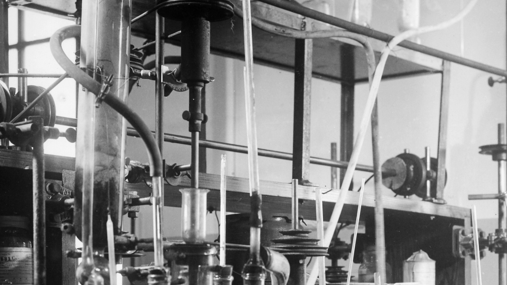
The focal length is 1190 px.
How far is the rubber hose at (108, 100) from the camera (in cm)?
170.0
